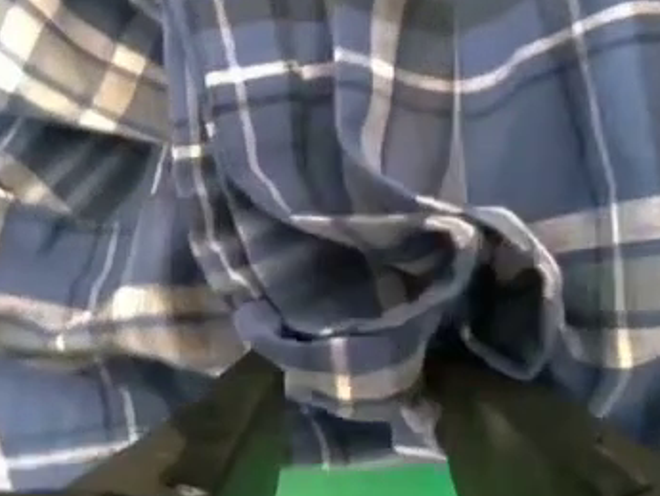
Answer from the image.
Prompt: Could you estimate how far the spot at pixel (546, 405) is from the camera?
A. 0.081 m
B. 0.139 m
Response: A

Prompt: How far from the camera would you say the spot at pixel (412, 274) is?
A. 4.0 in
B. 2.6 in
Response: A

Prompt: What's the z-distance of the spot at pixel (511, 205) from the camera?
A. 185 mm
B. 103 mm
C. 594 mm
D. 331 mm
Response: B

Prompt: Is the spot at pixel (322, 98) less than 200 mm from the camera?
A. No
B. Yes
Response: B

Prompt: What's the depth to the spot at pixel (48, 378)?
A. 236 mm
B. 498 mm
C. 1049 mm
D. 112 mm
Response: D

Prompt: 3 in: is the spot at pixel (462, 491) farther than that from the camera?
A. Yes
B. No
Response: A

